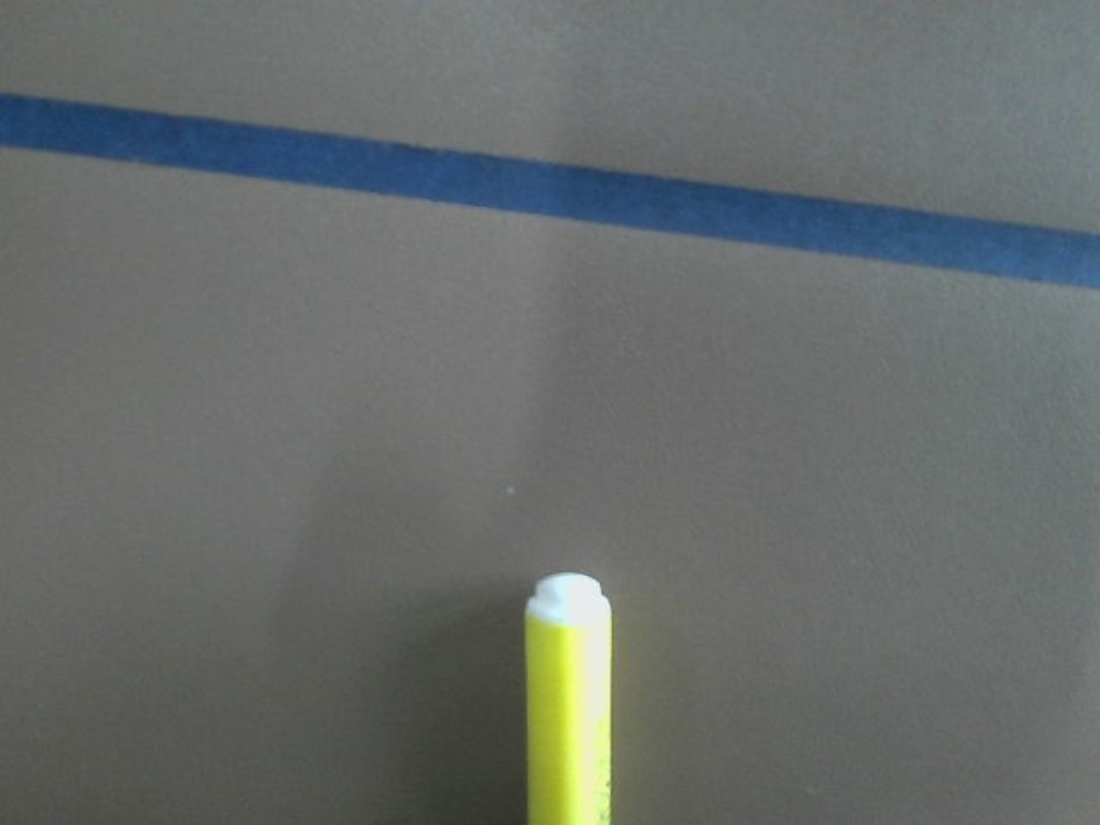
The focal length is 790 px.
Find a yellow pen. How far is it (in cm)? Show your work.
Position in the image: (568, 623)
Edges: (528, 698), (609, 698)
Span in the image = 609 - 528 = 81 px
Real span ≈ 1.5 cm
Distance = focal length · real span / span in the image = 790 · 1.5 / 81 = 14.6 cm
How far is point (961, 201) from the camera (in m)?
0.15
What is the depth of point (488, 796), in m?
0.16
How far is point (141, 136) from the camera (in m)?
0.16
